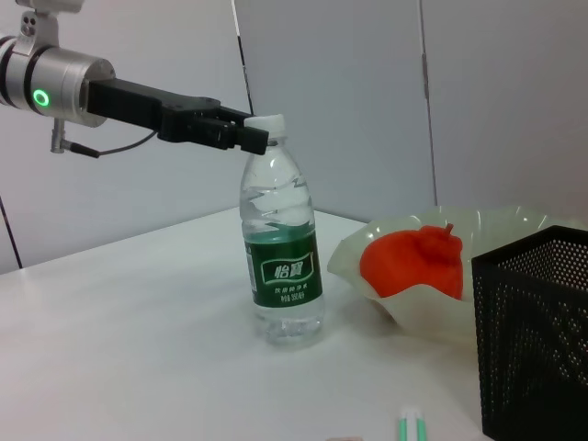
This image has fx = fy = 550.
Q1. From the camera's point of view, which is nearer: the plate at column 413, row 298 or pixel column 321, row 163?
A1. plate at column 413, row 298

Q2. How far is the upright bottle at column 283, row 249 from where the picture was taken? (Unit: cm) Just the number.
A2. 43.3

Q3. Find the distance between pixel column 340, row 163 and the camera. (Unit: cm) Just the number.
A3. 77.4

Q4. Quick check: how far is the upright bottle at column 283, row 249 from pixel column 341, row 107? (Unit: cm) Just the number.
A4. 35.9

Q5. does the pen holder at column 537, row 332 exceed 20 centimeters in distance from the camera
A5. Yes.

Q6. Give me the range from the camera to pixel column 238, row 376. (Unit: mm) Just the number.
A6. 426

